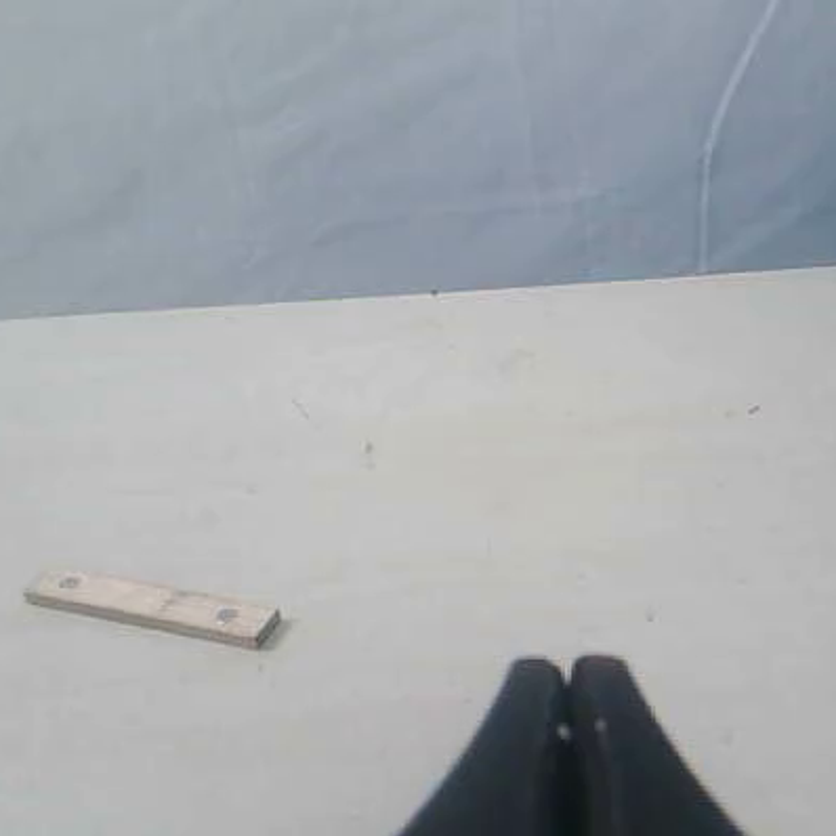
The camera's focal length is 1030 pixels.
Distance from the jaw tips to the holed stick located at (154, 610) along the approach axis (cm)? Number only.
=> 28
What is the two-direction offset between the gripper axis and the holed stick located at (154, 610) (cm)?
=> left by 17, down by 13
